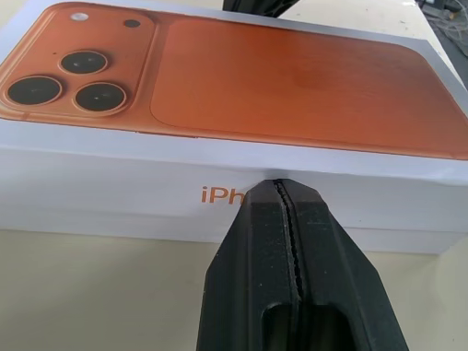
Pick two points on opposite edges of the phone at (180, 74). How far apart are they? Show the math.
Real span ≈ 15.5 cm
Opposite edges: (8, 57), (453, 101)
Span in the image = √((453 − 8)² + (101 − 57)²) = 447 px
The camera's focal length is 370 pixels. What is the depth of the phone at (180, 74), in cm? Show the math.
Depth = focal length × real span / span in the image = 370 × 15.5 / 447 = 12.8 cm
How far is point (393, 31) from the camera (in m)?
0.273
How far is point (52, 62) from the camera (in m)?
0.116
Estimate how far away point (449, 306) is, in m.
0.133
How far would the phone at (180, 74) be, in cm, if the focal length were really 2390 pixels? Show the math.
Depth = focal length × real span / span in the image = 2390 × 15.5 / 447 = 82.9 cm
